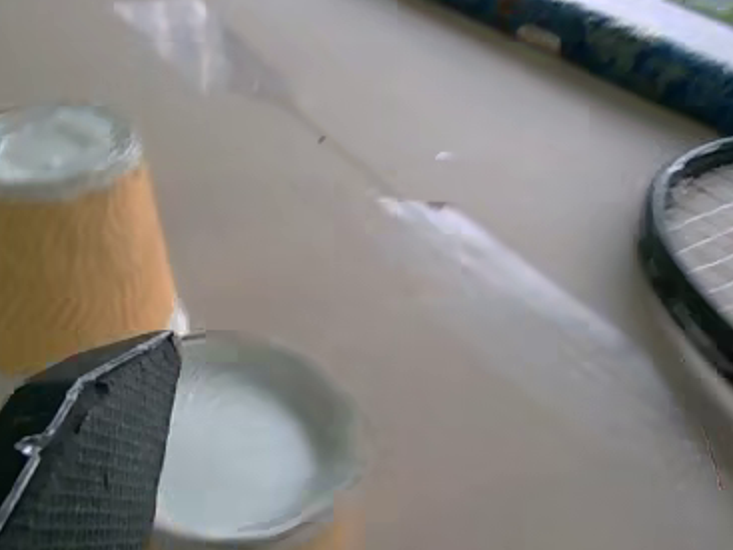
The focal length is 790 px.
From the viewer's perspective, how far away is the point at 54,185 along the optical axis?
8.63 inches

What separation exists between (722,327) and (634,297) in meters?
0.05

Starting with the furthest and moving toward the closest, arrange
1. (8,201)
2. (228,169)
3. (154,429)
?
1. (228,169)
2. (8,201)
3. (154,429)

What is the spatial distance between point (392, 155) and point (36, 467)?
0.35 metres

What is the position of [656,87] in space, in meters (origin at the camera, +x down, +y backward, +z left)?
(-0.114, -0.470, -0.176)

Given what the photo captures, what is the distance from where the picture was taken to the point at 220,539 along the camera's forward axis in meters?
0.14

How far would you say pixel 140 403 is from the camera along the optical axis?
0.09m

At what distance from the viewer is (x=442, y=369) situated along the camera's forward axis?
0.949ft

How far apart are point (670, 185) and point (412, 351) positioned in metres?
0.16

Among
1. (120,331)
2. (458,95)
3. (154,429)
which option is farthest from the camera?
(458,95)

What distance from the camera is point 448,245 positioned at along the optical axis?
349mm

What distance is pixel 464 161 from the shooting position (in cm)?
40.9

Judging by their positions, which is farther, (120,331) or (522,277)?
(522,277)

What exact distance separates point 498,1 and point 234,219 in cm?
29.1

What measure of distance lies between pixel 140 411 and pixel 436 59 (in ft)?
1.50

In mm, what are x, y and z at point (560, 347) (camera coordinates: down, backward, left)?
(28, -301, -75)

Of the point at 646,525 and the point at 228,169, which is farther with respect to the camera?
the point at 228,169

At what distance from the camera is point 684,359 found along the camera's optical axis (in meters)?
0.30

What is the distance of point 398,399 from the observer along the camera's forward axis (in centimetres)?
27.6

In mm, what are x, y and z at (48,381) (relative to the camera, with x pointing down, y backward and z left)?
(10, -78, 31)

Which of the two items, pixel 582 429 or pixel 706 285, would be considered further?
pixel 706 285

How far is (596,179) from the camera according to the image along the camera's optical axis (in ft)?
1.32

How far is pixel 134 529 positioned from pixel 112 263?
0.17m
